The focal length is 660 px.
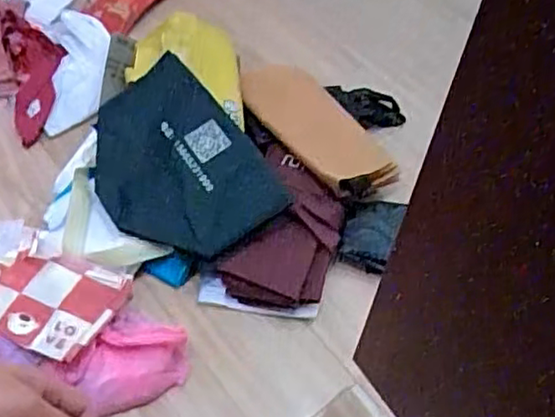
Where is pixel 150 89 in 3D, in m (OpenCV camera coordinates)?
(-0.166, -0.156, 0.859)

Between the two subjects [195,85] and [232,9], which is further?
[232,9]

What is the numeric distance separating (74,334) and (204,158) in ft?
0.838

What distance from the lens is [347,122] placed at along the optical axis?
37.48 inches

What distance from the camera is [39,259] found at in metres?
0.753

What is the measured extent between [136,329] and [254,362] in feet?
0.451

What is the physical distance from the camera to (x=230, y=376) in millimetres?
728

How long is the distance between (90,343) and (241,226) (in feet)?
0.735

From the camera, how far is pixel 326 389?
0.719 m

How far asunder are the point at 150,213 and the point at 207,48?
251 mm

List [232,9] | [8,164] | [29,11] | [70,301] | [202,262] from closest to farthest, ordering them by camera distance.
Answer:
[70,301], [202,262], [8,164], [29,11], [232,9]

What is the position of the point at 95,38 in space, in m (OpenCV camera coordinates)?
(-0.266, -0.249, 0.961)

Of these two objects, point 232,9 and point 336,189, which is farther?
point 232,9

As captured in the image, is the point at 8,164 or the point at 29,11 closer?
the point at 8,164

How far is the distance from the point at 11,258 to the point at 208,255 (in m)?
0.229

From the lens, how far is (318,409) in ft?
2.325

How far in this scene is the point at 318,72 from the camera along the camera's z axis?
110.2 centimetres

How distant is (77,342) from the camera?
687mm

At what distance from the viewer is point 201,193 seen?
2.621 feet

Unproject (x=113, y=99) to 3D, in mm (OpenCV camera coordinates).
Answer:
(-220, -146, 880)

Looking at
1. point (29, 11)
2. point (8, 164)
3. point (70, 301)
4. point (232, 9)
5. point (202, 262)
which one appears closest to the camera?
point (70, 301)

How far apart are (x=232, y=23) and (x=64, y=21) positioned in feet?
0.990

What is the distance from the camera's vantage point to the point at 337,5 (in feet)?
3.577
